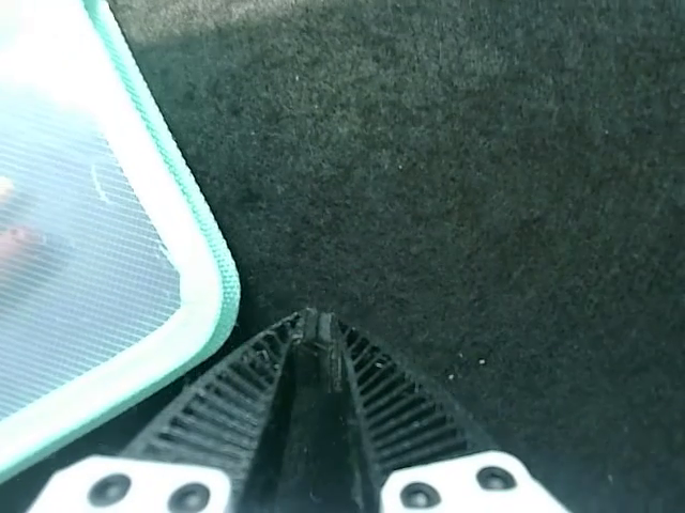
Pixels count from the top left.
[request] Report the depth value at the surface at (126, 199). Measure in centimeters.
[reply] Maybe 15.3 centimetres.
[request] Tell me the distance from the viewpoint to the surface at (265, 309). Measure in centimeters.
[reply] About 15.1 centimetres.
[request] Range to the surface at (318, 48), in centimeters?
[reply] Estimated at 15.7 centimetres.
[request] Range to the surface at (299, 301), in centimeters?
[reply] It's 14.9 centimetres away.
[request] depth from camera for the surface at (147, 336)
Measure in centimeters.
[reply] Close to 15.4 centimetres.
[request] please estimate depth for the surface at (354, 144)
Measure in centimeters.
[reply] Depth: 15.1 centimetres.
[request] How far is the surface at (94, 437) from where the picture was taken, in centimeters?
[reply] Maybe 15.5 centimetres.
